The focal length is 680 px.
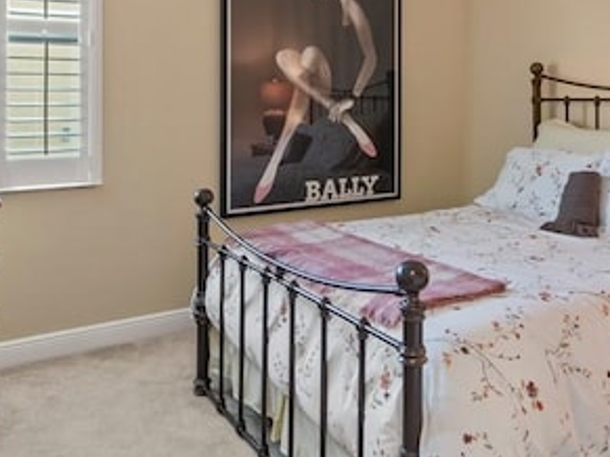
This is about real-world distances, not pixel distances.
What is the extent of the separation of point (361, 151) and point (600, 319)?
94.9 inches

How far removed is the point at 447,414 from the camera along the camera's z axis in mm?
1682

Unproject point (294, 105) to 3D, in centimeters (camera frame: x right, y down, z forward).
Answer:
(-6, -73, 398)

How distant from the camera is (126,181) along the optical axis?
3.61m

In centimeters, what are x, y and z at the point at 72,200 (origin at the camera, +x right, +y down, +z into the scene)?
(-114, -15, 349)

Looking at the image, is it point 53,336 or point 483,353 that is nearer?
point 483,353

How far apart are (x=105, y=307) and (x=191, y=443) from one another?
48.7 inches

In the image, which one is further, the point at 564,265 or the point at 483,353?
the point at 564,265

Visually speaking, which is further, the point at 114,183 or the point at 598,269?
the point at 114,183

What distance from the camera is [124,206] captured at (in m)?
3.63

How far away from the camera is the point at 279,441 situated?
2523 mm

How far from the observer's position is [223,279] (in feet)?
9.28

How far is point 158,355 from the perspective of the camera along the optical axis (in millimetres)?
3523

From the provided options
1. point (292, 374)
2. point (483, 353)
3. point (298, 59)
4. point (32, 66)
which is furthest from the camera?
point (298, 59)

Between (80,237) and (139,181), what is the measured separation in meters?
0.40

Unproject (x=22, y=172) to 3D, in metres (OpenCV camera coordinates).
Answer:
(-1.34, -0.28, 3.37)

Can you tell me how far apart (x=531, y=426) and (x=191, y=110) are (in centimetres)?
256

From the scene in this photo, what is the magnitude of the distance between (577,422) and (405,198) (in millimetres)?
2709

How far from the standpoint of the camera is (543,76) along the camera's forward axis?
394cm

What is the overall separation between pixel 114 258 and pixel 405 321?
2.35 metres

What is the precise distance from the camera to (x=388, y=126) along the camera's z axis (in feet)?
14.2

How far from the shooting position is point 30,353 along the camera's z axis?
3479 millimetres

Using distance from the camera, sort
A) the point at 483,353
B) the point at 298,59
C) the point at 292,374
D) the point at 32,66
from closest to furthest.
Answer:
the point at 483,353
the point at 292,374
the point at 32,66
the point at 298,59
